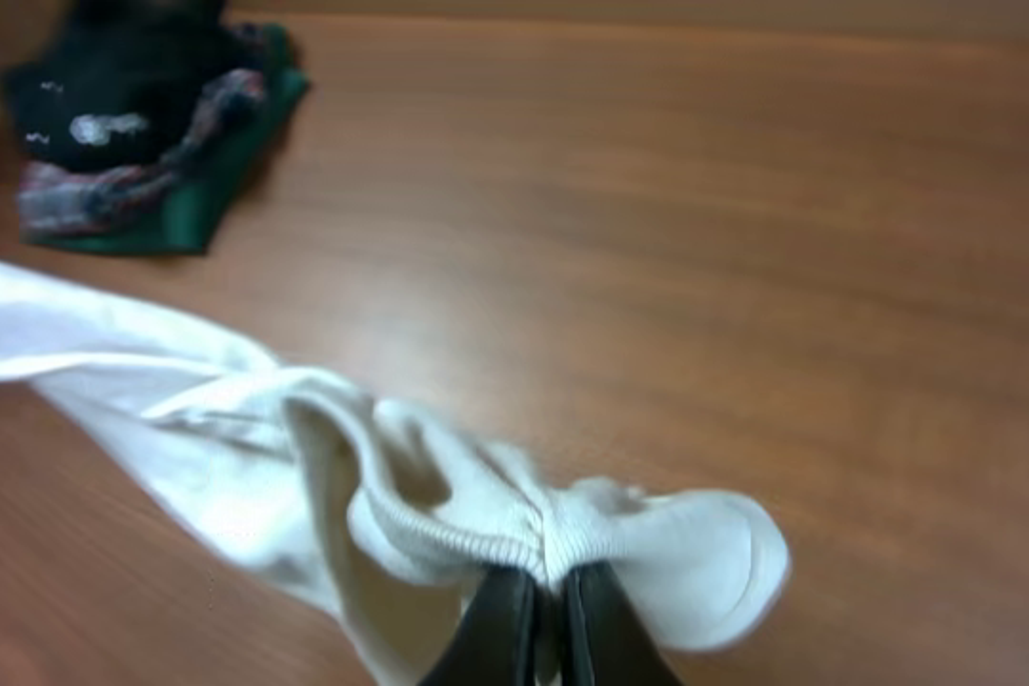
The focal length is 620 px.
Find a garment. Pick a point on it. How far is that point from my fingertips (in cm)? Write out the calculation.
Where the fingertips would meet: at (560, 568), depth ≈ 9.5 cm
Garment: at (69, 202), depth ≈ 52.5 cm
Ahead = object depth − fingertip depth = 52.5 − 9.5 = 43.0 cm
Right of the fingertips ≈ -42.2 cm
Down from the fingertips ≈ -15.4 cm
Total distance = √(ahead² + right² + down²) = √(43.0² + (-42.2)² + (-15.4)²) = 62.2 cm
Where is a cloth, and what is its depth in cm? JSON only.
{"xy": [100, 98], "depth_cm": 50.3}
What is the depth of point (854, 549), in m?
0.33
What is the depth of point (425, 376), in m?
0.44
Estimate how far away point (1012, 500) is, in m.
0.32
